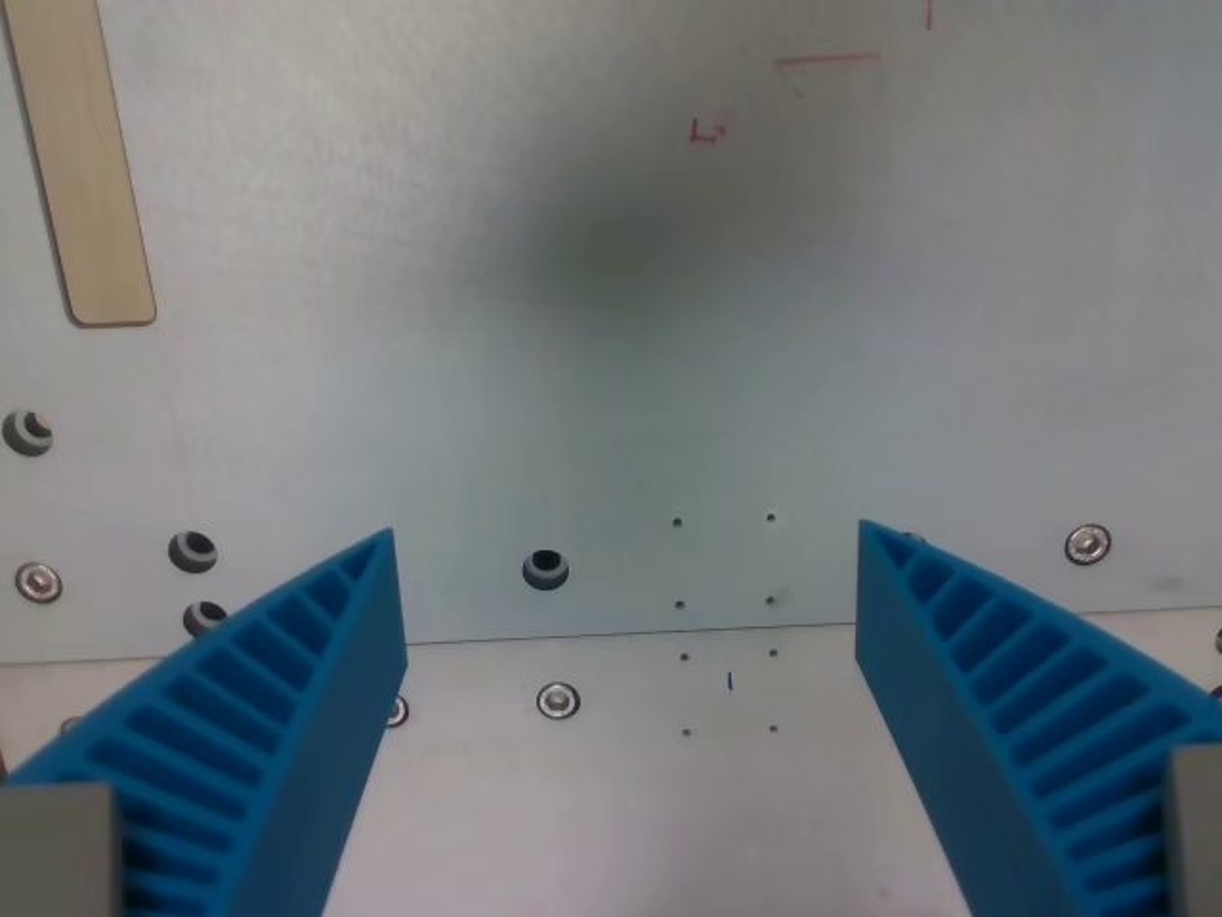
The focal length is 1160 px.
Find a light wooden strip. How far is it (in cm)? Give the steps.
Location: (81, 163)
Edges: (37, 170), (124, 153)
Size in pixels = sqrt((124 - 37)**2 + (170 - 153)**2) = 89 px
True size ~ 3.2 cm
Depth = focal length * true size / size in pixels = 1160 * 3.2 / 89 = 41.7 cm
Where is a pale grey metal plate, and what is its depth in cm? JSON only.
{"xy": [631, 325], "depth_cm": 44.7}
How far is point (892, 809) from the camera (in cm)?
55.3
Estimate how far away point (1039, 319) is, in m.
0.452
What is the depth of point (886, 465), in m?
0.476
